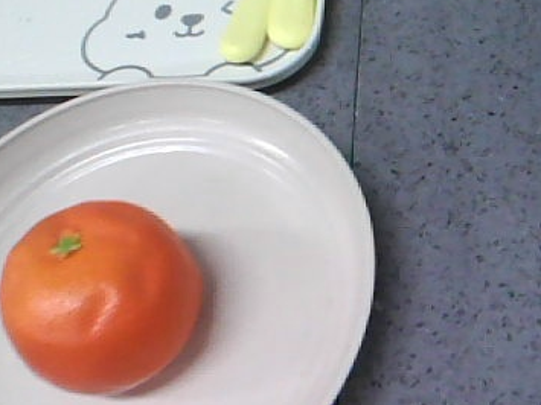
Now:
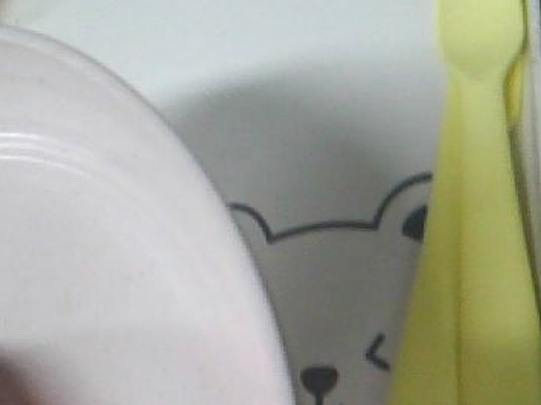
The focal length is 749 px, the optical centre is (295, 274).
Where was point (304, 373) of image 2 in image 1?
[183, 17]
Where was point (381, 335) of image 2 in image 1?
[231, 1]
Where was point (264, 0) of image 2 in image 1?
out of view
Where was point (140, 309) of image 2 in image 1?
out of view
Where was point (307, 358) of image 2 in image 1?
[187, 11]
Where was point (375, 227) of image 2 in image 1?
out of view
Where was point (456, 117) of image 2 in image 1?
out of view
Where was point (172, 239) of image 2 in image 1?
out of view
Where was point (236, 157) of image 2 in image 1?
out of view
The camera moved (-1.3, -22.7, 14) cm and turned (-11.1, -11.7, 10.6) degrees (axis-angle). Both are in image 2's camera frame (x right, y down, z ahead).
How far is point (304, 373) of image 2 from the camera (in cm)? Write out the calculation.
Match in image 1: (183, 17)
Lens distortion: small
Without the rotation = (183, 17) rotated by (11.1, 11.7, -10.6) degrees = (271, -139)
Parallax in y = -139 - 373 = -512 px
Pixels from centre = -139 - 274 = -413 px
Depth = (focal length * move down - pixels from centre * move ahead) / parallax = (749 * (-22.7) - (-413) * 14) / (-512) = (-17002.3 - (-5782)) / (-512) = -11220.3 / (-512) = 21.9 cm
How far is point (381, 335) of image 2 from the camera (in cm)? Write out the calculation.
Match in image 1: (231, 1)
Lens distortion: small
Without the rotation = (231, 1) rotated by (11.1, 11.7, -10.6) degrees = (317, -172)
Parallax in y = -172 - 335 = -507 px
Pixels from centre = -172 - 274 = -446 px
Depth = (focal length * move down - pixels from centre * move ahead) / parallax = (749 * (-22.7) - (-446) * 14) / (-507) = (-17002.3 - (-6244)) / (-507) = -10758.3 / (-507) = 21.2 cm
